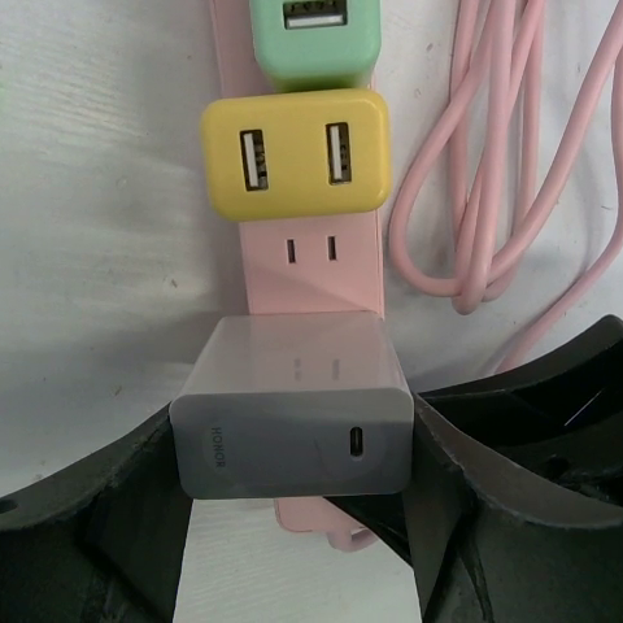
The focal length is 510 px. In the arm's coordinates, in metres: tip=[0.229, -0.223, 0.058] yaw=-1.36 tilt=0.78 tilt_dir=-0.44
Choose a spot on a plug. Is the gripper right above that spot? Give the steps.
Plug: pixel (290, 422)
Going straight down, the gripper lands at: (301, 399)
Gap right in the picture ≈ -0.019 m
Gap up in the picture ≈ 0.009 m, ignoring height (the point only appears below the landing spot because of the viewpoint)
Picture right, in the arm's axes = (cos(yaw), sin(yaw)) = (cos(-1.36), sin(-1.36)) = (0.209, -0.978)
Picture up, in the arm's axes = (-sin(yaw), cos(yaw)) = (0.978, 0.209)
Move = gap right × picture right + gap up × picture up = -0.019 × (0.209, -0.978) + 0.009 × (0.978, 0.209) = (0.005, 0.020) m
Goal = tip + move = (0.229, -0.223) + (0.005, 0.020) = (0.234, -0.203) m
Length of the move = √(0.005² + 0.020²) = 0.021 m
Lined up (within 0.02 m)? 0.021 ≥ 0.02, so no
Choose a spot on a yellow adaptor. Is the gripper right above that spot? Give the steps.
Yellow adaptor: pixel (295, 153)
Going straight down, the gripper lands at: (301, 399)
Gap right in the picture ≈ -0.005 m
Gap up in the picture ≈ 0.068 m
Picture right, in the arm's axes = (cos(yaw), sin(yaw)) = (cos(-1.36), sin(-1.36)) = (0.209, -0.978)
Picture up, in the arm's axes = (-sin(yaw), cos(yaw)) = (0.978, 0.209)
Move = gap right × picture right + gap up × picture up = -0.005 × (0.209, -0.978) + 0.068 × (0.978, 0.209) = (0.065, 0.019) m
Goal = tip + move = (0.229, -0.223) + (0.065, 0.019) = (0.294, -0.204) m
Length of the move = √(0.065² + 0.019²) = 0.068 m
Lined up (within 0.02 m)? 0.068 ≥ 0.02, so no
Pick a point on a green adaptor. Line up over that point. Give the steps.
Green adaptor: pixel (318, 38)
Going straight down, the gripper lands at: (301, 399)
Gap right in the picture ≈ 0.000 m
Gap up in the picture ≈ 0.094 m
Picture right, in the arm's axes = (cos(yaw), sin(yaw)) = (cos(-1.36), sin(-1.36)) = (0.209, -0.978)
Picture up, in the arm's axes = (-sin(yaw), cos(yaw)) = (0.978, 0.209)
Move = gap right × picture right + gap up × picture up = 0.000 × (0.209, -0.978) + 0.094 × (0.978, 0.209) = (0.092, 0.020) m
Goal = tip + move = (0.229, -0.223) + (0.092, 0.020) = (0.321, -0.203) m
Length of the move = √(0.092² + 0.020²) = 0.094 m
Lined up before moving (within 0.02 m)? 0.094 ≥ 0.02, so no
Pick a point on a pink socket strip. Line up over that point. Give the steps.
Pink socket strip: pixel (310, 266)
Going straight down, the gripper lands at: (301, 399)
Gap right in the picture ≈ 0.012 m
Gap up in the picture ≈ 0.035 m
Picture right, in the arm's axes = (cos(yaw), sin(yaw)) = (cos(-1.36), sin(-1.36)) = (0.209, -0.978)
Picture up, in the arm's axes = (-sin(yaw), cos(yaw)) = (0.978, 0.209)
Move = gap right × picture right + gap up × picture up = 0.012 × (0.209, -0.978) + 0.035 × (0.978, 0.209) = (0.037, -0.004) m
Goal = tip + move = (0.229, -0.223) + (0.037, -0.004) = (0.266, -0.227) m
Length of the move = √(0.037² + (-0.004)²) = 0.037 m
Lined up before moving (within 0.02 m)? 0.037 ≥ 0.02, so no
